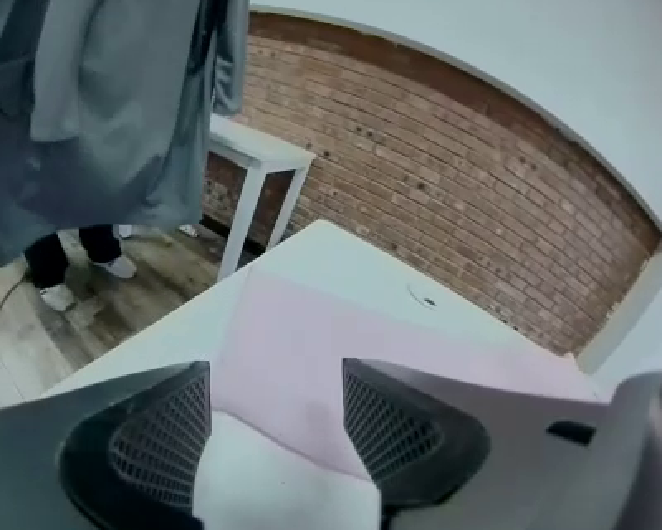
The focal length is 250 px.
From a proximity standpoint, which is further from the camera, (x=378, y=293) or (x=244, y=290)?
(x=378, y=293)

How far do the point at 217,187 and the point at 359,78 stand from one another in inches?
41.31

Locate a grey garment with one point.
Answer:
(105,40)

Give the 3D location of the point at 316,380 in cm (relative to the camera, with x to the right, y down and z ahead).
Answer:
(-0.7, 7.2, 15.1)

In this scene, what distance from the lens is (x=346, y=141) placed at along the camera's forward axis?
1187 millimetres

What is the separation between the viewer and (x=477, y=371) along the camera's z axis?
23.7cm

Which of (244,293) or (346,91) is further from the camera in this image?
(346,91)

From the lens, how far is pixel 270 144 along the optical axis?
0.986m

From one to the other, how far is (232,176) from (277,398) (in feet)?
4.922

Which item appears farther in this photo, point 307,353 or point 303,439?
point 307,353

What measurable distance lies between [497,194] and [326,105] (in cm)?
95.4

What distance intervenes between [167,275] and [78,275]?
442mm

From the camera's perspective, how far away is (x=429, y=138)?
110.4cm

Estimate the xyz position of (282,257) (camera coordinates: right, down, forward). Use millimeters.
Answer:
(-51, -8, 259)

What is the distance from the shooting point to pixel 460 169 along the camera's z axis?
1128mm

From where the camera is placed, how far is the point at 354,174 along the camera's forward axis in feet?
4.086

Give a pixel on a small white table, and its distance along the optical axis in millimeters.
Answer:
(263,158), 750 millimeters

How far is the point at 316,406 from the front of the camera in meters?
0.135

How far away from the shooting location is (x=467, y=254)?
1.278m
